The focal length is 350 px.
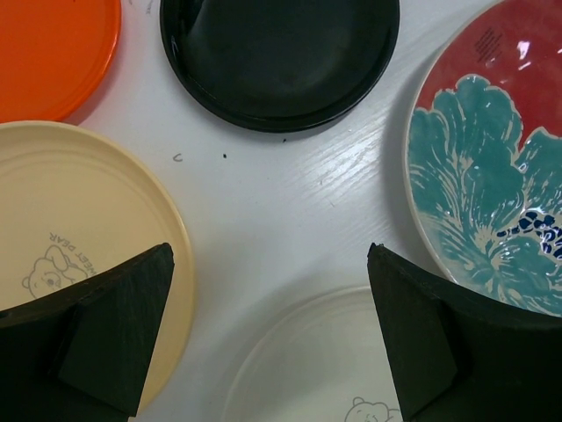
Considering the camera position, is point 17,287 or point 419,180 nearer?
point 419,180

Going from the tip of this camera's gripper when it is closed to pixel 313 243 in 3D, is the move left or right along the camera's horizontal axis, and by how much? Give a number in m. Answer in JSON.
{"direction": "right", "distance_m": 0.026}

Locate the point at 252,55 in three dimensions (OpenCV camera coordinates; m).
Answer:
(-0.021, -0.102, 0.225)

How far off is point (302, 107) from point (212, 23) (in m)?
0.085

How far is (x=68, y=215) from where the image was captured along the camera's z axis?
22.9 centimetres

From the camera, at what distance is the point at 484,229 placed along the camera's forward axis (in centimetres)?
21.5

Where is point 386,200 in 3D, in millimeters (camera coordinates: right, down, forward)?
(68, -7, 228)

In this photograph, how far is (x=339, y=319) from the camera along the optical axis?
8.62 inches

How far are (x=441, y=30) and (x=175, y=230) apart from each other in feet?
0.727

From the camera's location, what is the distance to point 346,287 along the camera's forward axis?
0.744ft

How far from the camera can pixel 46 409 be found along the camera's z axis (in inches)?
2.92

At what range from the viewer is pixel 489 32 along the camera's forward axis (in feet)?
0.680

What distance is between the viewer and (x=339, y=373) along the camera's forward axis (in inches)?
8.67

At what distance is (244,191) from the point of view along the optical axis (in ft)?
0.754

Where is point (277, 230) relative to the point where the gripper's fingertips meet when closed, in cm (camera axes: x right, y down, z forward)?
(0.2, -0.6, 8.0)

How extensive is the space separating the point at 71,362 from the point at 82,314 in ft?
0.036

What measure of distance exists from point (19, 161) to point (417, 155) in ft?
0.838

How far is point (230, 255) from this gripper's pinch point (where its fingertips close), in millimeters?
85

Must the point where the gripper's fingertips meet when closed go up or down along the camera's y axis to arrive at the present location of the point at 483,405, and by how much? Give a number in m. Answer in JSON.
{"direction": "down", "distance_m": 0.020}

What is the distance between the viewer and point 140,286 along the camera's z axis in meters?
0.119

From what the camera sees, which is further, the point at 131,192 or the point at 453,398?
the point at 131,192

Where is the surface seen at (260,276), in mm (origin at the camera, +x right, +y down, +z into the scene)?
(-16, 43, 228)

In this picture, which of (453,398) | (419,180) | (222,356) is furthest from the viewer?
(222,356)

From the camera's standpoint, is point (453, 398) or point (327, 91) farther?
point (327, 91)

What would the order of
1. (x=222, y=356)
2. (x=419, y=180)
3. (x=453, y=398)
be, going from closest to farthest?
(x=453, y=398) < (x=419, y=180) < (x=222, y=356)

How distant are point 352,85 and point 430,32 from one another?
0.072 meters

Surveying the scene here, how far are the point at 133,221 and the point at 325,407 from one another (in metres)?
0.175
